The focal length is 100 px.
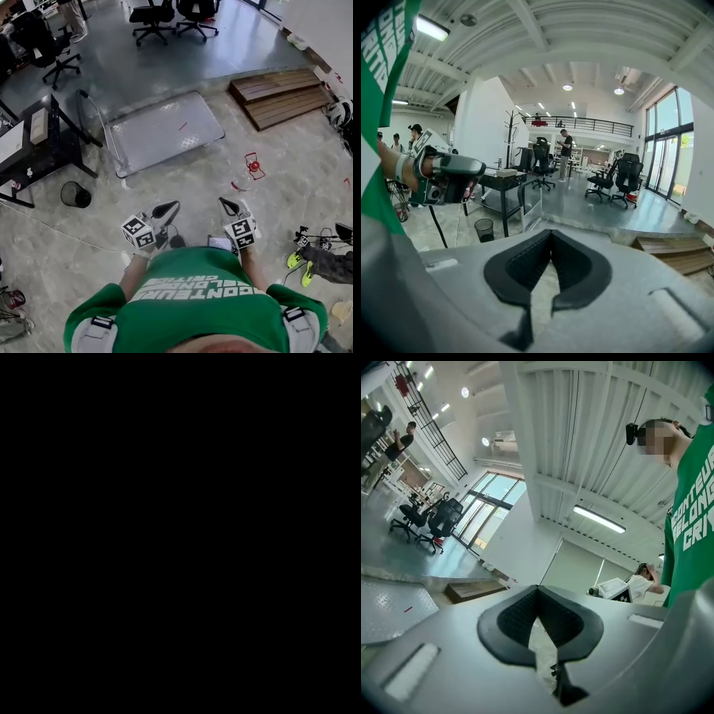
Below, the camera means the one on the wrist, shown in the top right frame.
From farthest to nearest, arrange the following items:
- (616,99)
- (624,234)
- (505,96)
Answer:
(616,99) > (505,96) > (624,234)

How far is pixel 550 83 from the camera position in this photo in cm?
550.5

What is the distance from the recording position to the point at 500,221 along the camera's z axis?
5.380 feet

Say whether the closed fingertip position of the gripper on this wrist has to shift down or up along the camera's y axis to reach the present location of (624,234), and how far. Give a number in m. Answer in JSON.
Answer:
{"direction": "down", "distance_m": 0.765}

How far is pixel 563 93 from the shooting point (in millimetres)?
5680

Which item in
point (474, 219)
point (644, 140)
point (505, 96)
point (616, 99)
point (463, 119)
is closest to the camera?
point (474, 219)

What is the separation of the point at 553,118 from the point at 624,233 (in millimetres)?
7593

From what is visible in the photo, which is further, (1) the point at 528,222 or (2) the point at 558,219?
(2) the point at 558,219

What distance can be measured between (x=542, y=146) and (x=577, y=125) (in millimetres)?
5389

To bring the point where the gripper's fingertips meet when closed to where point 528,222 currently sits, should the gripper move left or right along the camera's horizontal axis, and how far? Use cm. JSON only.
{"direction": "left", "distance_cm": 11.4}

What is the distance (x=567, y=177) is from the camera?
4.22 m

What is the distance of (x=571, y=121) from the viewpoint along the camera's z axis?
633.6cm

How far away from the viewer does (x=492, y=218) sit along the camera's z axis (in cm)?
166.3

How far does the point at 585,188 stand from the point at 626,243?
1914 millimetres

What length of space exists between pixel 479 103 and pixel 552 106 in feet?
20.00

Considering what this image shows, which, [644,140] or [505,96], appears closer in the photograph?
[505,96]

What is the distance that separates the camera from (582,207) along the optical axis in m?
1.70

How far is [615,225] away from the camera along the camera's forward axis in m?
1.16

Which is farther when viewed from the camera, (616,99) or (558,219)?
(616,99)

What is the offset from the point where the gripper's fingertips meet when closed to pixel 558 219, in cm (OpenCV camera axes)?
(28.5, 56.9, 131.2)

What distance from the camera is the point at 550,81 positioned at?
5467 mm

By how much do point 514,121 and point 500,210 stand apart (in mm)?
3772

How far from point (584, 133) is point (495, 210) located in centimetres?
642.5

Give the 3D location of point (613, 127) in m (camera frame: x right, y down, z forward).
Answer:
(4.609, -3.111, 5.169)

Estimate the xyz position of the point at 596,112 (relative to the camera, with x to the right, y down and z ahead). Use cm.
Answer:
(368.2, -424.4, 548.5)

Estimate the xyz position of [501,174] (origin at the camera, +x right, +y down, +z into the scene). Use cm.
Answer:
(-38.3, -2.6, 111.7)

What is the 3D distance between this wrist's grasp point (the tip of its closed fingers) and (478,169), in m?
0.14
